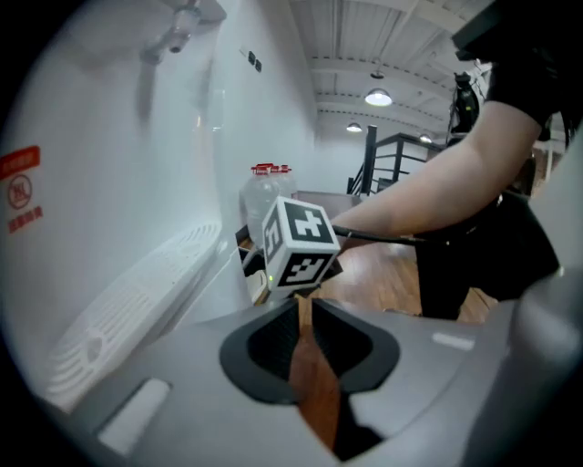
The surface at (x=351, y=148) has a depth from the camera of 3.661 meters.
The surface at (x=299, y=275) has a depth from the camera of 0.140 meters.
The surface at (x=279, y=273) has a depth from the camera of 0.128 meters.
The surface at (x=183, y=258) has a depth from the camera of 0.091 meters.
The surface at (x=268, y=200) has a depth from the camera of 0.791 meters.
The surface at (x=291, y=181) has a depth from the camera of 1.174 meters.
